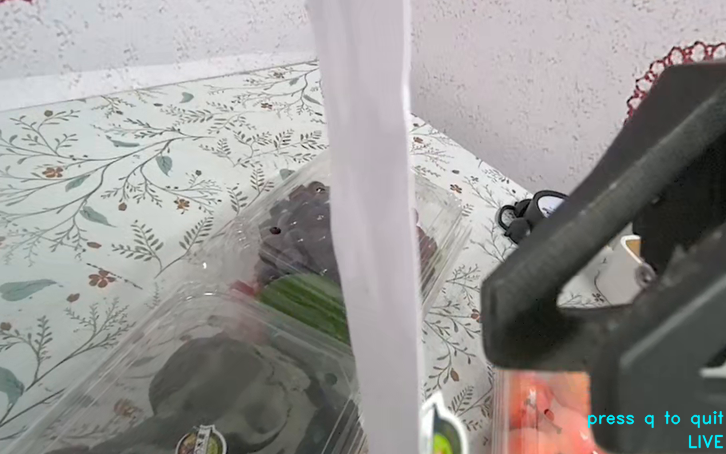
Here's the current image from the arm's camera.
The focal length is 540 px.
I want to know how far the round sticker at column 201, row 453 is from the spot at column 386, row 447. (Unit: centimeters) 18.1
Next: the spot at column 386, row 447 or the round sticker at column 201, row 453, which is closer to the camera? spot at column 386, row 447
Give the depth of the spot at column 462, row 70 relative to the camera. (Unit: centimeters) 79.0
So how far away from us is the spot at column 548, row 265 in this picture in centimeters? 10.6
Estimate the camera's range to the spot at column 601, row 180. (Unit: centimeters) 10.9
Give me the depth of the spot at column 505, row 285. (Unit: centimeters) 10.7
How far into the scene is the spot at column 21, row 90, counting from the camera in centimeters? 58.1
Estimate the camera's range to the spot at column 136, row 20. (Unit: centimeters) 64.6
